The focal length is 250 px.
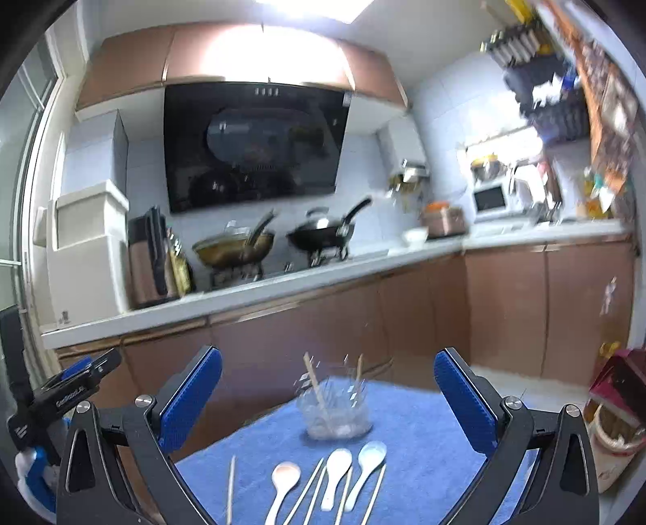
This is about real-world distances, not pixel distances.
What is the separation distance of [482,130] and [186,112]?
70.13 inches

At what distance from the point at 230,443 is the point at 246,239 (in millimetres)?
615

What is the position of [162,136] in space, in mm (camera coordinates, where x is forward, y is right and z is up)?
(1003, -849, 676)

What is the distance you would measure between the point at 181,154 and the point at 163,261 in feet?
1.884

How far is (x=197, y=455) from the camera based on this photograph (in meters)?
0.384

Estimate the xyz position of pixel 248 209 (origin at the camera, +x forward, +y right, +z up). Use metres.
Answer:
(1.218, -0.376, 0.269)

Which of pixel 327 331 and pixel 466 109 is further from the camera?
pixel 466 109

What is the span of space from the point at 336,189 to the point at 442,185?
871 mm

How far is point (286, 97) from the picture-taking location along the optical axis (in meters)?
0.929

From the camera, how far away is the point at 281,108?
0.944 metres

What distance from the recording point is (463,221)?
4.886ft

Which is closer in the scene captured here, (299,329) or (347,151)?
(299,329)

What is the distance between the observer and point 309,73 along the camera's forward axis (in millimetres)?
956

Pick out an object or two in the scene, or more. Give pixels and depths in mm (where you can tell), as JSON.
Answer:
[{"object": "black frying pan", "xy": [323, 234], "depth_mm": 1022}, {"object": "white microwave", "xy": [491, 200], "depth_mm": 1352}, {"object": "chopsticks", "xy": [231, 486]}, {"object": "spoons", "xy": [335, 474], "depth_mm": 320}, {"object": "golden wok", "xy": [233, 246], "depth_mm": 814}, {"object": "black range hood", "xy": [254, 145], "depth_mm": 927}]

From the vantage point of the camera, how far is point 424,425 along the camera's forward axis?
40.5cm

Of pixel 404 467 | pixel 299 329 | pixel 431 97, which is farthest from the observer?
pixel 431 97

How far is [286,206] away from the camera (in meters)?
1.317

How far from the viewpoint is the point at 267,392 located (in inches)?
25.15
